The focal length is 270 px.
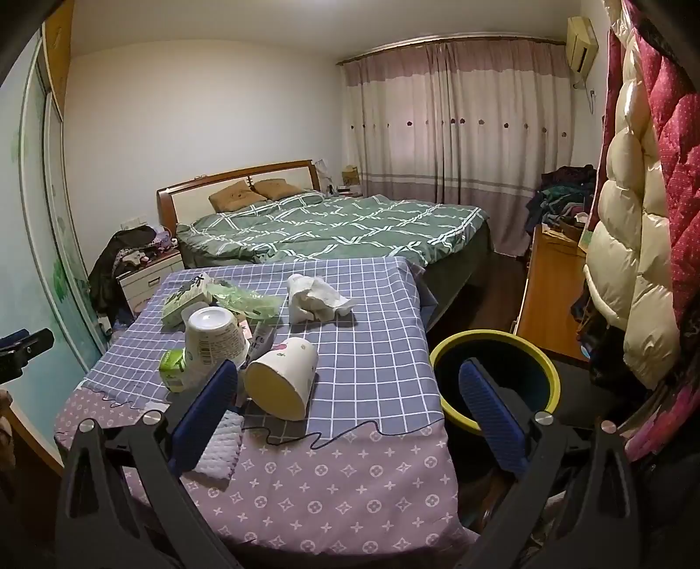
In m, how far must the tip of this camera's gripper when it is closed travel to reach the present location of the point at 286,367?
0.158

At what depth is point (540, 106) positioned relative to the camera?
171.8 cm

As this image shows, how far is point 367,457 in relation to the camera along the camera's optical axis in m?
0.226

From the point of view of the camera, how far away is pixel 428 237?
1.330 m

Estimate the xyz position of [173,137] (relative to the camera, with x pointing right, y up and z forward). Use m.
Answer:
(-1.597, 1.370, 1.811)

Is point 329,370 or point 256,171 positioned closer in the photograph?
point 329,370

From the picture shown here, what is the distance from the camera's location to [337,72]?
2.940m

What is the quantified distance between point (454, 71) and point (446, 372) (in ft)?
10.488

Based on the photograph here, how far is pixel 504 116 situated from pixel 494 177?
2.320 ft

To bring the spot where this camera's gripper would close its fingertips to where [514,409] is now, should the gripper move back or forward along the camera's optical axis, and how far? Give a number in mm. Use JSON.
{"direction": "back", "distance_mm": 58}

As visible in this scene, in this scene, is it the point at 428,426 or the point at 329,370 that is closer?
the point at 428,426

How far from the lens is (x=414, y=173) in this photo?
2965 millimetres

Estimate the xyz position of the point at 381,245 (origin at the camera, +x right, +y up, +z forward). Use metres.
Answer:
(0.159, 0.191, 1.248)

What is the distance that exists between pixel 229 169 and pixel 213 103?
0.759 metres

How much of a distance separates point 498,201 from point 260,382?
2.938m

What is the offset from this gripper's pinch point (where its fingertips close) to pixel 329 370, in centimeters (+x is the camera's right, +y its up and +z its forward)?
(-2.5, -7.4, 21.3)

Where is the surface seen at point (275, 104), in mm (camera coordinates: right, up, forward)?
(-820, 2084, 2496)

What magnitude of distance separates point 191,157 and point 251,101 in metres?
0.935

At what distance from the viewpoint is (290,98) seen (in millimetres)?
2604

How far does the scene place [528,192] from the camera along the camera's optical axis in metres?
2.191

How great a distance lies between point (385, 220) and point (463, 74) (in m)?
2.160

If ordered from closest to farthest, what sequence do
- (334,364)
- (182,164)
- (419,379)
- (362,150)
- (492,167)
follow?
(419,379) < (334,364) < (182,164) < (492,167) < (362,150)

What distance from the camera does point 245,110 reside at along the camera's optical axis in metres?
2.261

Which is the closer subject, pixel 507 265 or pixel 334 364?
pixel 334 364

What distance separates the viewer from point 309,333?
1.380 feet

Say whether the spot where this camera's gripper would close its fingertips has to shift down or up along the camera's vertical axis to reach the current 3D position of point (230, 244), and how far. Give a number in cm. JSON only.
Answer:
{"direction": "up", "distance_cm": 28.9}

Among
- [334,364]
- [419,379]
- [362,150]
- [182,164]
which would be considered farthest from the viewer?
[362,150]
